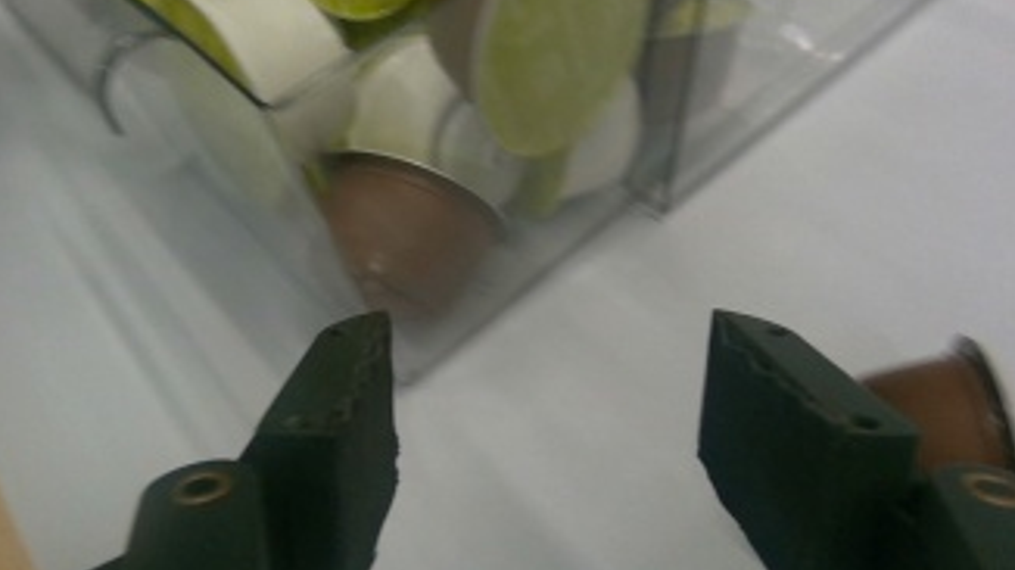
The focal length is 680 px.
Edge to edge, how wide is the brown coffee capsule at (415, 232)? 4.3 centimeters
